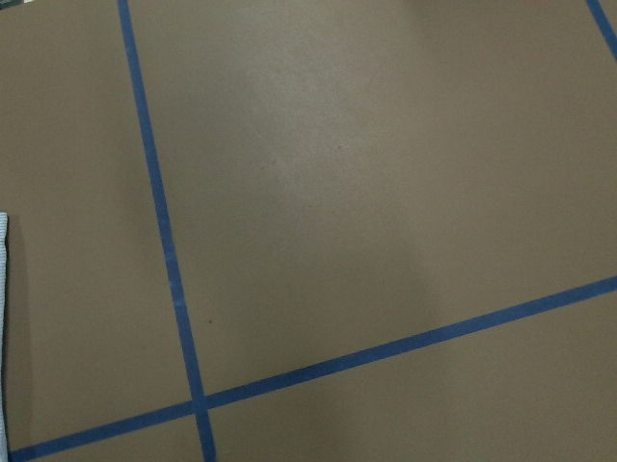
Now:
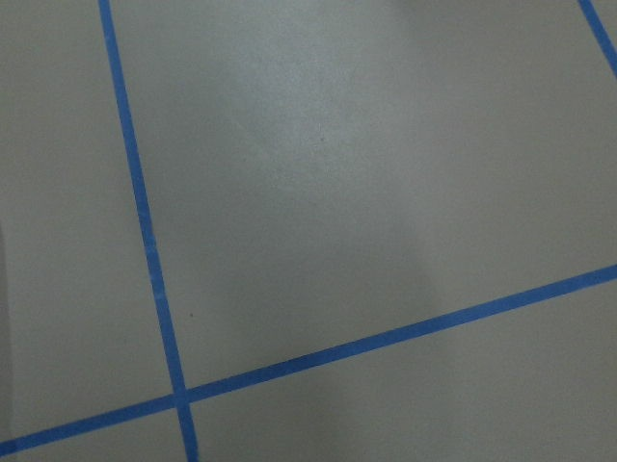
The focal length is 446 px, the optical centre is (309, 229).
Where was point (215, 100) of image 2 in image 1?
[233, 109]
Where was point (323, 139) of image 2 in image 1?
[340, 147]
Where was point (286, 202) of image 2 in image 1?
[304, 210]
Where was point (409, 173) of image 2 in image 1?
[426, 181]
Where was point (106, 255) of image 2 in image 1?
[126, 262]
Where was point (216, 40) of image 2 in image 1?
[234, 51]
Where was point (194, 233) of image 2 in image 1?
[212, 240]
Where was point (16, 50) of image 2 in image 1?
[39, 61]
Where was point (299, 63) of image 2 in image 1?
[316, 72]
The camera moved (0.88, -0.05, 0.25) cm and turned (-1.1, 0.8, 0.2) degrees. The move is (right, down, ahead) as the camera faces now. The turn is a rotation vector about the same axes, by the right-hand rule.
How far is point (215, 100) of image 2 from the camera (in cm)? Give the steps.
Match in image 1: (233, 109)
Lens distortion: small
With the camera's turn undone = (233, 109) rotated by (1.1, -0.8, -0.2) degrees = (226, 100)
Disparity in x = 226 - 215 = 11 px
Pixels from centre = 226 - 309 = -83 px
Depth = (focal length * move right - pixels from centre * move ahead) / disparity = (446 * 0.88 - (-83) * 0.25) / 11 = (392.48 - (-20.75)) / 11 = 413.23 / 11 = 37.6 cm
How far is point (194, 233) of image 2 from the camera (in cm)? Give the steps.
Match in image 1: (212, 240)
Lens distortion: small
With the camera's turn undone = (212, 240) rotated by (1.1, -0.8, -0.2) degrees = (206, 232)
Disparity in x = 206 - 194 = 12 px
Pixels from centre = 206 - 309 = -103 px
Depth = (focal length * move right - pixels from centre * move ahead) / disparity = (446 * 0.88 - (-103) * 0.25) / 12 = (392.48 - (-25.75)) / 12 = 418.23 / 12 = 34.9 cm
